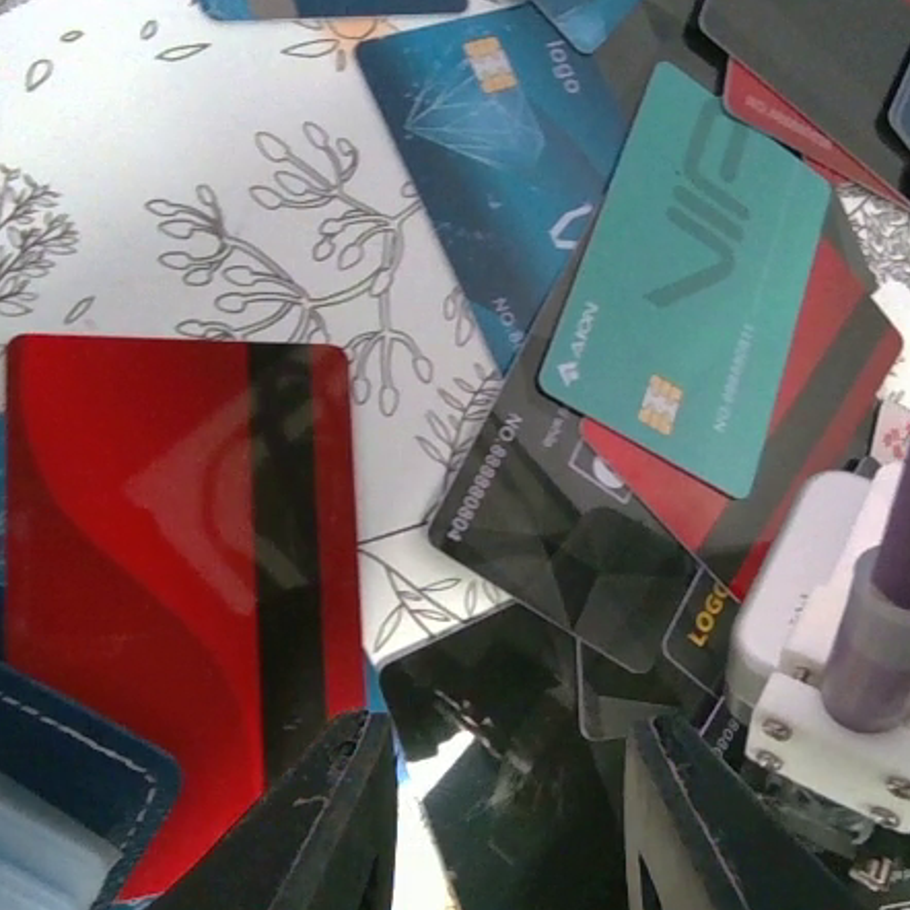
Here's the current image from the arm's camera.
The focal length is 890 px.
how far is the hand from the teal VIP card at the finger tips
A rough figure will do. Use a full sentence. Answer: The separation between the fingertips and the teal VIP card measures 0.12 m.
